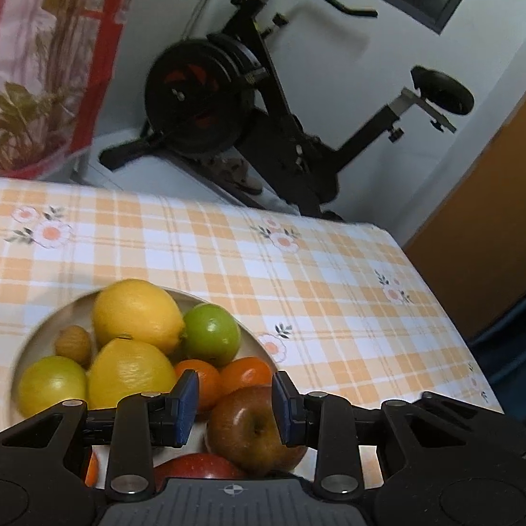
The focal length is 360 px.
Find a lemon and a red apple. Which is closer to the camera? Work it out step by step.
Lemon: pixel (134, 308), depth: about 21.7 cm
Red apple: pixel (192, 465), depth: about 16.5 cm
Comparison: 16.5 < 21.7
Closer: red apple
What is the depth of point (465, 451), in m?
0.062
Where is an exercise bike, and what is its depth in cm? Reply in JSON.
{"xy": [203, 84], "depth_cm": 109.7}
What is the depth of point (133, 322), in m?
0.215
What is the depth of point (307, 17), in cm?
104.4
